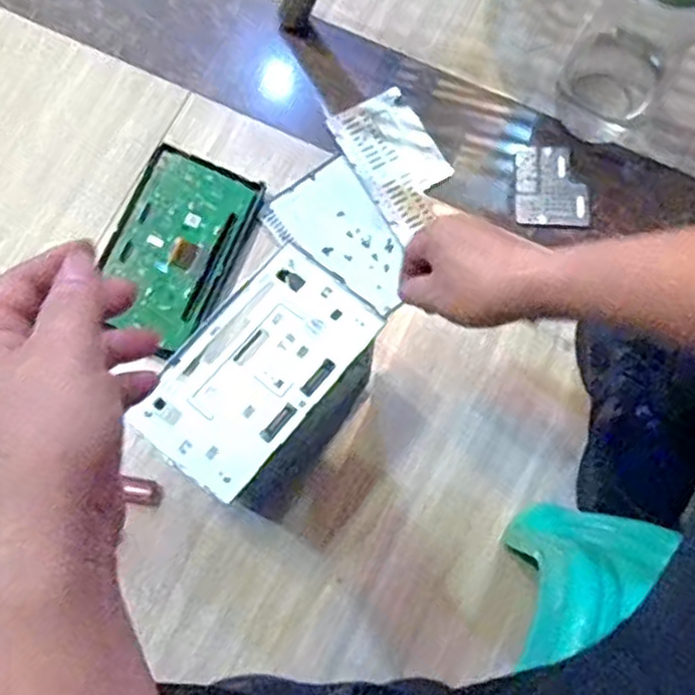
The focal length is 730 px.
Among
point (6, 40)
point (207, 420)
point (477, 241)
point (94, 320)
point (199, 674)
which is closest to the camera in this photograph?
point (94, 320)

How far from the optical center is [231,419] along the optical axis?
578mm

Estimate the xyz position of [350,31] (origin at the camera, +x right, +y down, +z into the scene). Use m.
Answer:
(0.003, -0.371, 0.855)

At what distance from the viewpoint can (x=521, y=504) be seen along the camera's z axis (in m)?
0.719

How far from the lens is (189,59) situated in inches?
33.30

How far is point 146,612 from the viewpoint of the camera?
681 mm

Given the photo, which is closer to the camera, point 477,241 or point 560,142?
point 477,241

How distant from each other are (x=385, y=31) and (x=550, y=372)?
0.445 metres

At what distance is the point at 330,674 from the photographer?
667mm

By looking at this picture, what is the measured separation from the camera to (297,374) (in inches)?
23.17

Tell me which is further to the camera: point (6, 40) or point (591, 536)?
point (6, 40)

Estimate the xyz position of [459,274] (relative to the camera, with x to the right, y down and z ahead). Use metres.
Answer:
(0.072, -0.047, 0.469)

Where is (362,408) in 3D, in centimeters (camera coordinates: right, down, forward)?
(1.5, 6.1, 73.1)

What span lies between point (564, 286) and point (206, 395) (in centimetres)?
29.9

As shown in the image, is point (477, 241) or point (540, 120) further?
point (540, 120)

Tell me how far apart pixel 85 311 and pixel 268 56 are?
65.0 centimetres

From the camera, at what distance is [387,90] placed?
836 millimetres

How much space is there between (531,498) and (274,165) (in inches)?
17.75

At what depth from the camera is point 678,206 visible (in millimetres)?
806

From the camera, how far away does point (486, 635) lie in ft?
2.250

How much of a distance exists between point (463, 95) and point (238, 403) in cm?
47.5

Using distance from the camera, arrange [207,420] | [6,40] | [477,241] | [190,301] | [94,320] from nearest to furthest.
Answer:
[94,320]
[477,241]
[207,420]
[190,301]
[6,40]

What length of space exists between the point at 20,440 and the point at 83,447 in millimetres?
21
